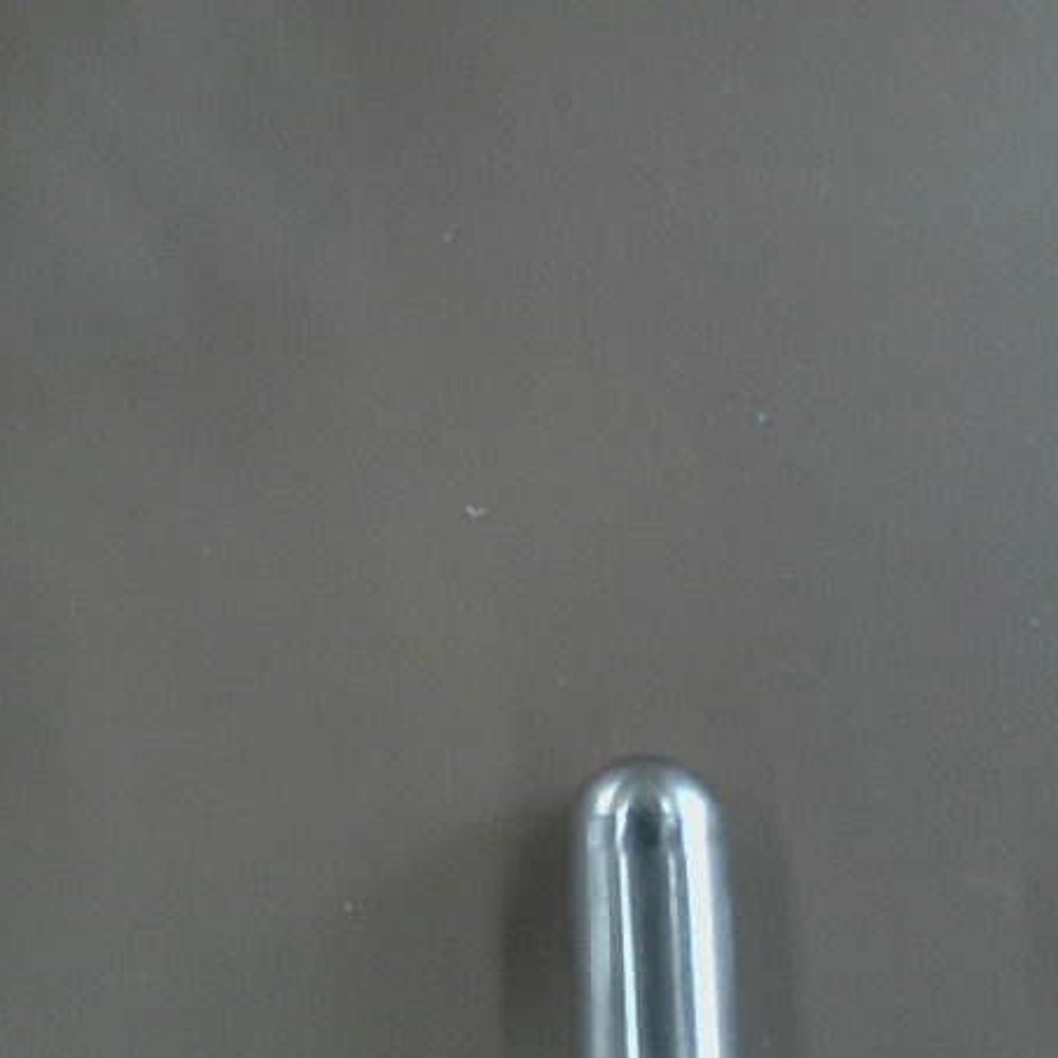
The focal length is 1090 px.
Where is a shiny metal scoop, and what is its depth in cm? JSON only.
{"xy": [650, 888], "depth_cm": 16.3}
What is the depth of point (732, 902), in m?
0.18
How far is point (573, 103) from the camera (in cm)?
19.5
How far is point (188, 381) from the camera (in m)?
0.19
